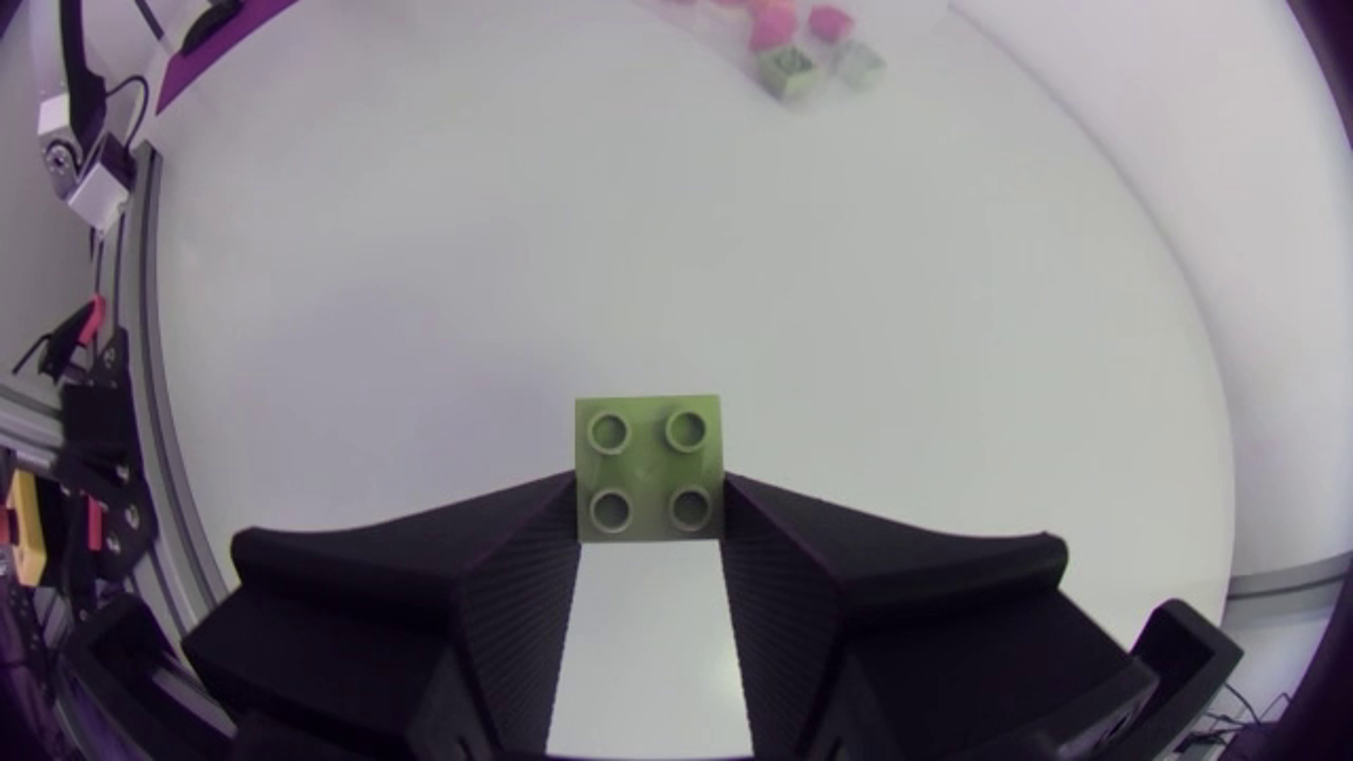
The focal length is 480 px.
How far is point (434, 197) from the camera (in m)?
0.257
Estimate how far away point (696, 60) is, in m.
0.309
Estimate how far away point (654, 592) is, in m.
0.196
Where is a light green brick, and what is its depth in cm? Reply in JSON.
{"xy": [645, 436], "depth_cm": 10.2}
